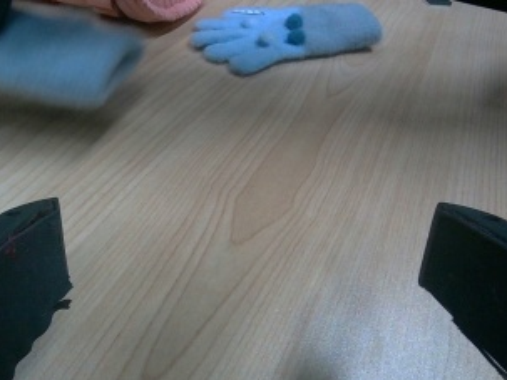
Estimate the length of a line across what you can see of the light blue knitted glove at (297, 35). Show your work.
Physical span ≈ 13.2 cm
Edges: (195, 46), (380, 27)
Apparent span = √((380 − 195)² + (46 − 27)²) = 186 px
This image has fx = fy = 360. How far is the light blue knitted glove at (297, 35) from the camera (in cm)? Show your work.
Depth = focal length × physical span ÷ apparent span = 360 × 13.2 ÷ 186 = 25.5 cm
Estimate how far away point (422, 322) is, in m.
0.127
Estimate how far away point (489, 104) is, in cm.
22.8
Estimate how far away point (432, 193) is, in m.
0.171
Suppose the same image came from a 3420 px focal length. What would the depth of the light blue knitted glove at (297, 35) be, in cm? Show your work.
Depth = focal length × physical span ÷ apparent span = 3420 × 13.2 ÷ 186 = 242.7 cm
